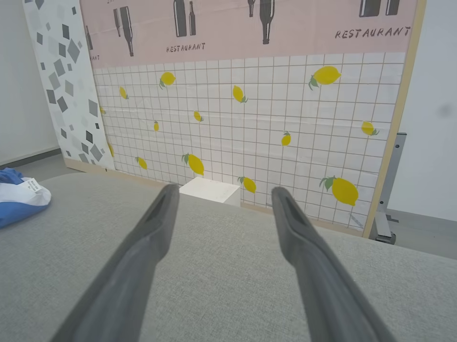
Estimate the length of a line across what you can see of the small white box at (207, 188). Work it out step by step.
Actual size ≈ 23.6 cm
Edges: (186, 184), (240, 196)
Size in pixels = √((240 − 186)² + (196 − 184)²) = 55 px
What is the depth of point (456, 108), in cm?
68.0
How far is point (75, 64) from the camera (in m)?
1.21
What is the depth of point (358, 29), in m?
0.61
